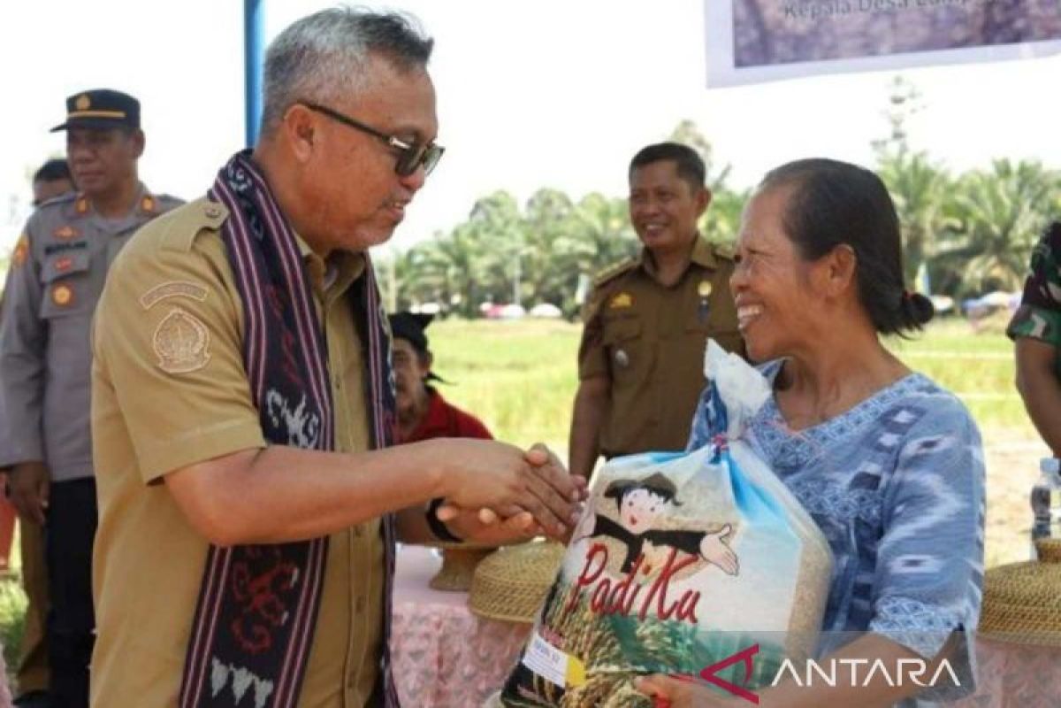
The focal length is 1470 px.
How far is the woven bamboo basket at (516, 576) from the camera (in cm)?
338.7
